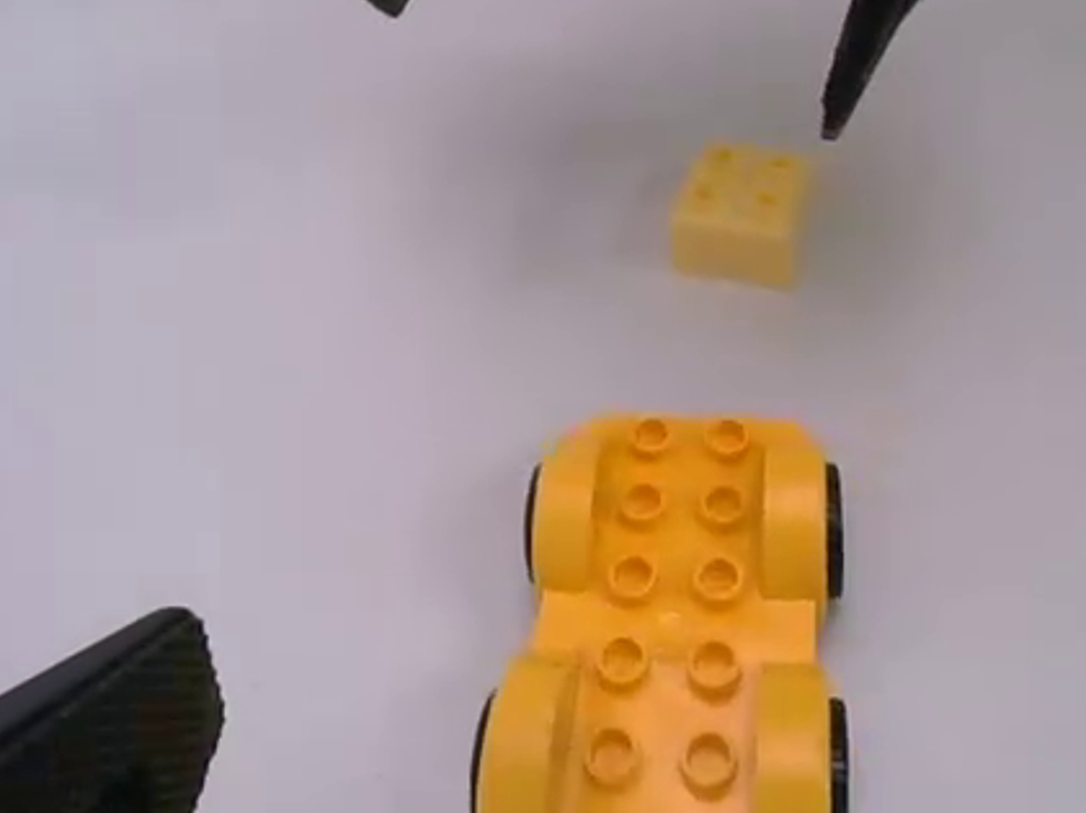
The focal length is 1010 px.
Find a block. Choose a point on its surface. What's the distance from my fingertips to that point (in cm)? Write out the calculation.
Where the fingertips would meet: pixel (700, 659), depth ≈ 9.5 cm
Block: pixel (739, 207), depth ≈ 26.1 cm
Forward = object depth - fingertip depth = 26.1 - 9.5 = 16.6 cm
Right of the fingertips ≈ 1.1 cm
Down from the fingertips ≈ -5.7 cm
Distance = √(forward² + right² + down²) = √(16.6² + 1.1² + (-5.7)²) = 17.6 cm
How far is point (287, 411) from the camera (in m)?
0.251
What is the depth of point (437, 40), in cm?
36.8
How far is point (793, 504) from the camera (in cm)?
18.6
